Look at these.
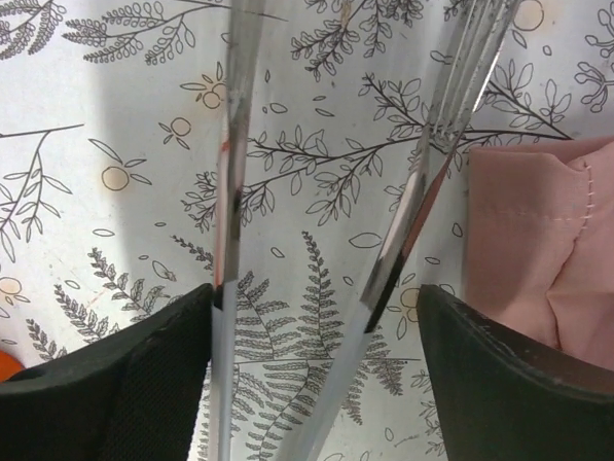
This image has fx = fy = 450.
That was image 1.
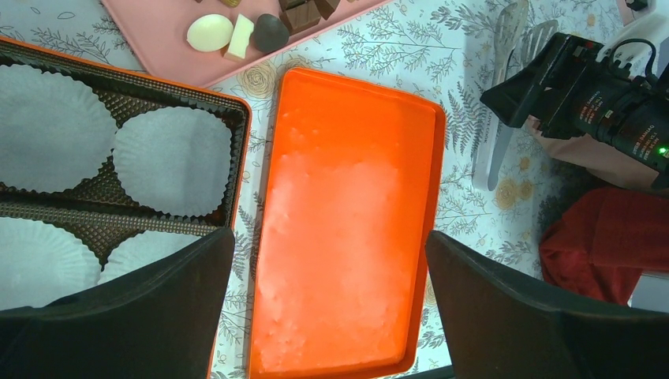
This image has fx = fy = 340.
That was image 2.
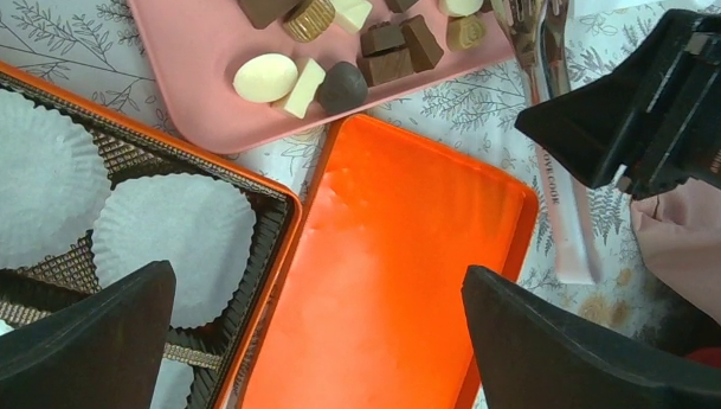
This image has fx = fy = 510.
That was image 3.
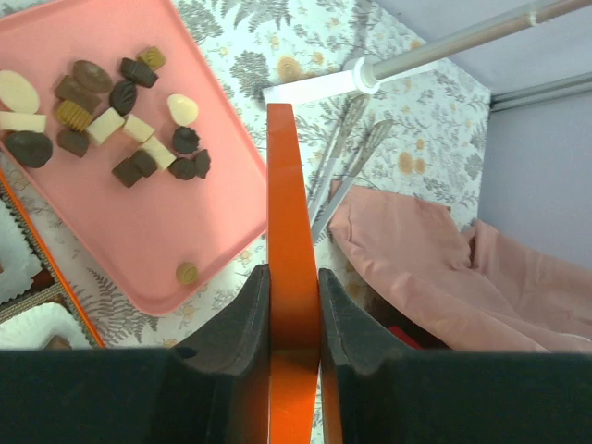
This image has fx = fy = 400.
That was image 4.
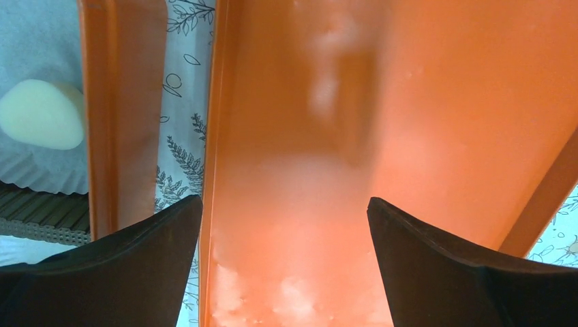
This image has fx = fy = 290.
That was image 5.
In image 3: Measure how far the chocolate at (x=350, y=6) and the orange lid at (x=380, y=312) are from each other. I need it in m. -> about 0.218 m
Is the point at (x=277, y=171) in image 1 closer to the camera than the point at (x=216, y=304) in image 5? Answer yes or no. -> yes
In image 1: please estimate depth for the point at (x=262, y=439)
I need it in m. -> about 0.171 m
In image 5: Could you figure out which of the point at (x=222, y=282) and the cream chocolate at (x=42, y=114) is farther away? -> the point at (x=222, y=282)
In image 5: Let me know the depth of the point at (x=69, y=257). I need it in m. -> about 0.074 m
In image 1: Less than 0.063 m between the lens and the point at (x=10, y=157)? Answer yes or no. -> no
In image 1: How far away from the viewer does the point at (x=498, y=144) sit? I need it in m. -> about 0.139 m
